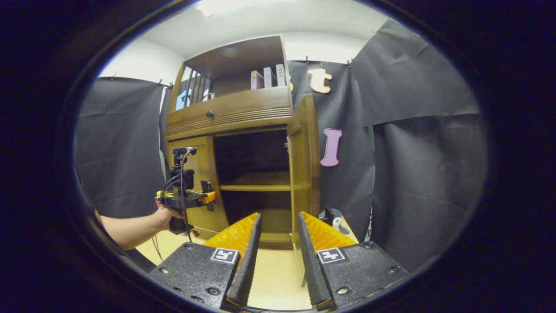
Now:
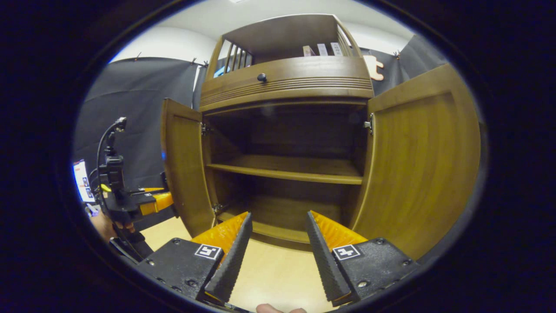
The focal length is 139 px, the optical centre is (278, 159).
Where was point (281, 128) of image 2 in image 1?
[234, 148]
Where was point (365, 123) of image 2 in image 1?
[285, 144]
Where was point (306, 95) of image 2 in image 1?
[240, 127]
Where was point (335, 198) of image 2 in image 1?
[288, 203]
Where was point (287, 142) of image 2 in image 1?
[240, 160]
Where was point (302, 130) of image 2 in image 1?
[251, 148]
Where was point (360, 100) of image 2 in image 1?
[282, 126]
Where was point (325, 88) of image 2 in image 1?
[255, 120]
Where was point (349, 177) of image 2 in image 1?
[281, 185]
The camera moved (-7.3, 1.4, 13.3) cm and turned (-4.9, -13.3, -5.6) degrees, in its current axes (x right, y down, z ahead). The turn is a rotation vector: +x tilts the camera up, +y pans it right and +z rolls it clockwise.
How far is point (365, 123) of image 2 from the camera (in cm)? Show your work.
Match in image 1: (285, 144)
Lens distortion: too large to triangulate
Depth: about 26.1 cm
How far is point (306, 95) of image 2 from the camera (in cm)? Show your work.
Match in image 1: (240, 127)
Lens distortion: too large to triangulate
Depth: about 29.4 cm
